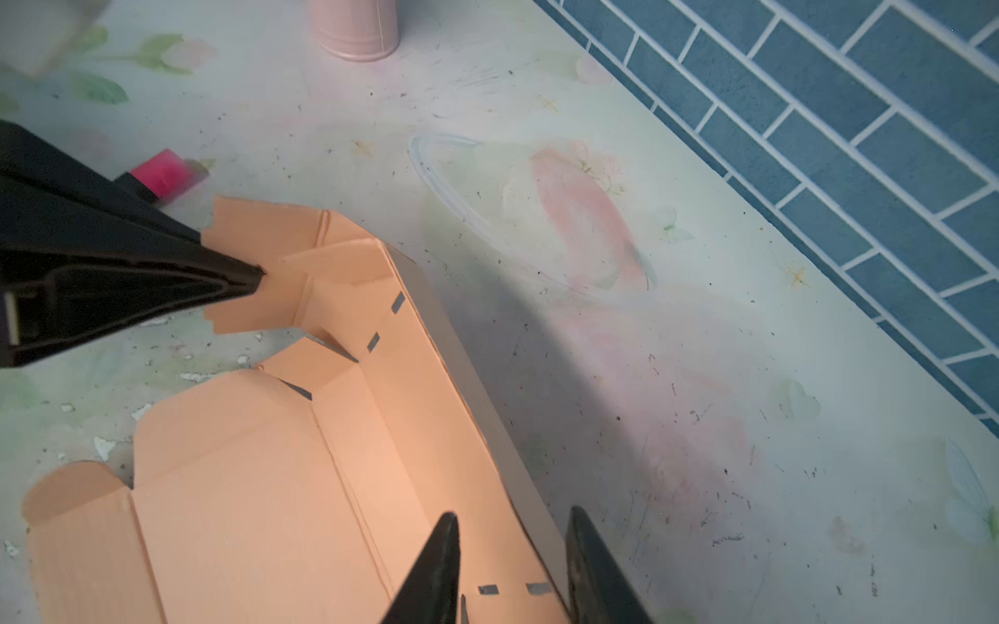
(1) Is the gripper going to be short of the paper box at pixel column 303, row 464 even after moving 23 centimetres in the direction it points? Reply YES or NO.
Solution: NO
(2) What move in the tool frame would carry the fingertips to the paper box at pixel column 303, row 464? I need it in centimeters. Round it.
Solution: 13 centimetres left; 9 centimetres down; 11 centimetres forward
